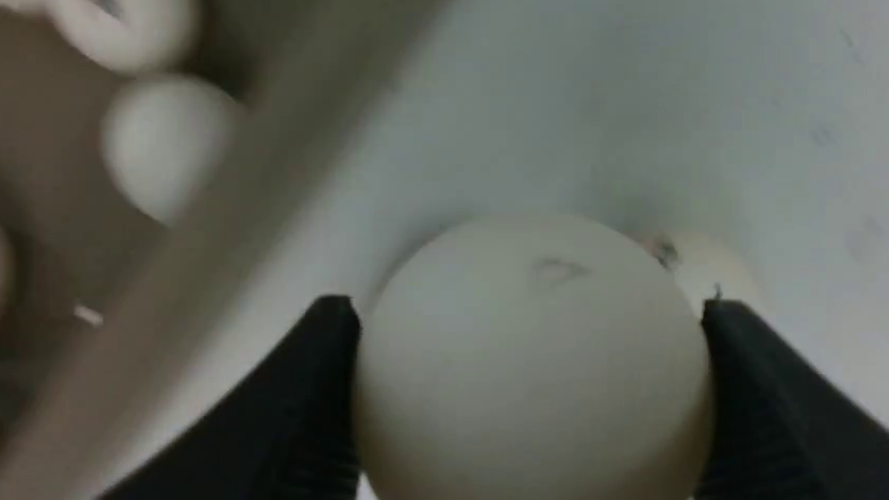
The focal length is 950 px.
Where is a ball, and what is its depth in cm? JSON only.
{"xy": [532, 380], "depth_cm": 9.3}
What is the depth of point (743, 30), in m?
0.271
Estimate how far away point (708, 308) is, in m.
0.112
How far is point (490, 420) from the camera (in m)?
0.091
